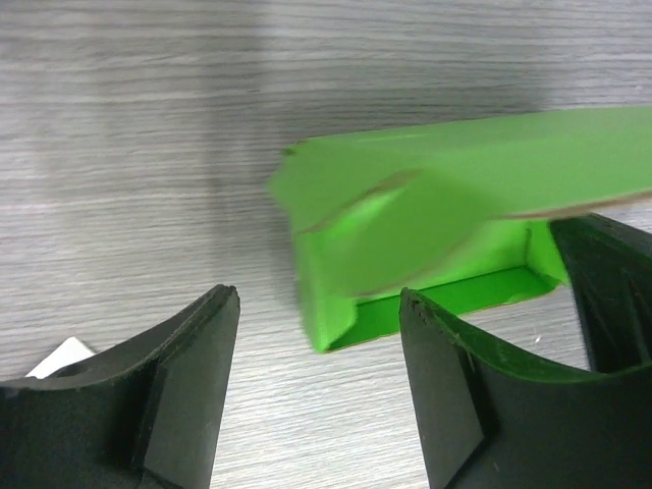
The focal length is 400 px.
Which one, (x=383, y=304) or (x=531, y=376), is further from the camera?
(x=383, y=304)

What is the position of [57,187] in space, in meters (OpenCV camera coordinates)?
(-0.099, -0.022, 0.145)

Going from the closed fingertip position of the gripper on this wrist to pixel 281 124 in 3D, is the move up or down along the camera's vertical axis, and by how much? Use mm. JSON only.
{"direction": "up", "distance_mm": 66}

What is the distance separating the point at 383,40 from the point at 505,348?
0.413 feet

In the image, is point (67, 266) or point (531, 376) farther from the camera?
point (67, 266)

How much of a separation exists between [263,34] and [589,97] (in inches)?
6.04

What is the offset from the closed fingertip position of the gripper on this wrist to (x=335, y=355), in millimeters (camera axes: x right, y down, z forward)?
(8, 37, 53)

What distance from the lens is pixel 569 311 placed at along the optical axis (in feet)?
0.77

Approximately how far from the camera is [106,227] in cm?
15.4

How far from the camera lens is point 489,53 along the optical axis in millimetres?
168

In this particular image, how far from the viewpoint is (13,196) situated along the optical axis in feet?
0.47

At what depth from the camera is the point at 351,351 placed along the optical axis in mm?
205

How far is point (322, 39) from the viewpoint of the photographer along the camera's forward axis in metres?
0.15

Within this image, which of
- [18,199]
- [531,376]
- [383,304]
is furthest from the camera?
[383,304]

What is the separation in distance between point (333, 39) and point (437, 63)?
0.04 metres

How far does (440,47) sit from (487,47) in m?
0.02

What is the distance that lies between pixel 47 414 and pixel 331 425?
19.1cm

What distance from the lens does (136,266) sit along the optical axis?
162 mm

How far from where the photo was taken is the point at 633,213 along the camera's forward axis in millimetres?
221

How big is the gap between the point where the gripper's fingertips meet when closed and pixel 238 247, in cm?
4.4

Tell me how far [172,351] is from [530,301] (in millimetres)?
202

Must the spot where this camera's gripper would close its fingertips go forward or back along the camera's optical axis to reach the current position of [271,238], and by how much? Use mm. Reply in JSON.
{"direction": "forward", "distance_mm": 23}

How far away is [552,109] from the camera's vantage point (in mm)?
185

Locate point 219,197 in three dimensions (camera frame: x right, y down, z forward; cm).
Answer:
(-4.3, -2.0, 16.1)

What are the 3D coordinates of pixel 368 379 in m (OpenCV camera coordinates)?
(0.022, 0.071, 0.214)

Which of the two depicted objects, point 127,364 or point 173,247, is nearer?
point 127,364

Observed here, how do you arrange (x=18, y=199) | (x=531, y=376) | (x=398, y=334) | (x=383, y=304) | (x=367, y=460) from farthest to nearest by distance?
(x=367, y=460)
(x=398, y=334)
(x=383, y=304)
(x=18, y=199)
(x=531, y=376)
